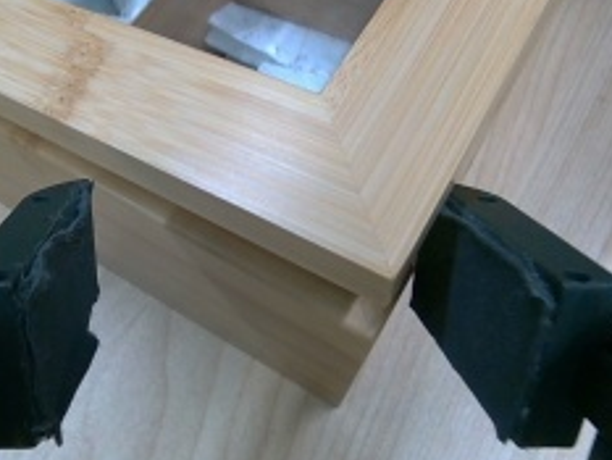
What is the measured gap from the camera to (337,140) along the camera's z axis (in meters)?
0.09

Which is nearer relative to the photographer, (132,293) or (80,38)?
(80,38)

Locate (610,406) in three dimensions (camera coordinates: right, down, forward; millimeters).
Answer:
(37, 22, 76)

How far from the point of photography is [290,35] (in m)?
0.16

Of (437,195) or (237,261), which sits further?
(237,261)

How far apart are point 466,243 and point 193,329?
0.11 metres

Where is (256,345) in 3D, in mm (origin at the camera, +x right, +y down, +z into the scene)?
(-14, 32, 159)

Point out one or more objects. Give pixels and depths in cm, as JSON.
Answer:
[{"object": "lid", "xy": [187, 103], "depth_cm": 9.2}]

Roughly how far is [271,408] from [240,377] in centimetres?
1.3

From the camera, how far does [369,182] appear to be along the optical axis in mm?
87

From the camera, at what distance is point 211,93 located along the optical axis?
0.306 feet

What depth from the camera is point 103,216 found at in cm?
12.9

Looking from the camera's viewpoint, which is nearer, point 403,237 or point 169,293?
point 403,237

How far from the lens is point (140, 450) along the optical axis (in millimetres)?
160

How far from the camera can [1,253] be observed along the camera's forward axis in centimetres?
7.4

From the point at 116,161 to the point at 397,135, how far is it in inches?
1.80

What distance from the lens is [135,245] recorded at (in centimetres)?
13.7

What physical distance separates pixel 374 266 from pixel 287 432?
3.92 inches
